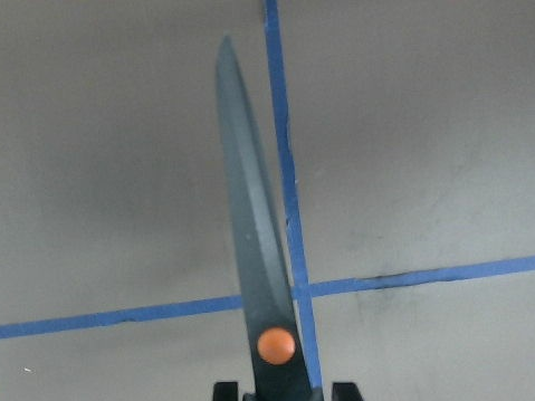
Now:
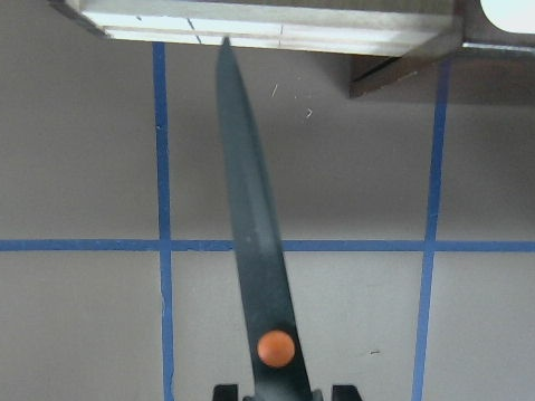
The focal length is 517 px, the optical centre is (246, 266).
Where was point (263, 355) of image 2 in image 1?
moved
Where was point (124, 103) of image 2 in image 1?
out of view
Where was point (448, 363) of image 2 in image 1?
out of view
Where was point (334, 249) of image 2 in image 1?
out of view
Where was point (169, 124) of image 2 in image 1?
out of view
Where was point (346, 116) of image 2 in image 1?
out of view
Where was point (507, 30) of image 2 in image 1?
out of view
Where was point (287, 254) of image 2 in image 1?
out of view
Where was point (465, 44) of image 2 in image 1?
out of view
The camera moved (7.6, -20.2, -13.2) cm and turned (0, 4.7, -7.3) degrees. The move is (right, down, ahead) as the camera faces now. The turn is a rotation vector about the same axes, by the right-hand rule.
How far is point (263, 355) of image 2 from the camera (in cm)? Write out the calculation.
Same point in image 1: it moved, so can't triangulate
Estimated depth ≈ 14.0 cm
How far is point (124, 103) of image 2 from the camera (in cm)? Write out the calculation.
Same point in image 1: out of view, so can't triangulate
Estimated depth ≈ 43.3 cm
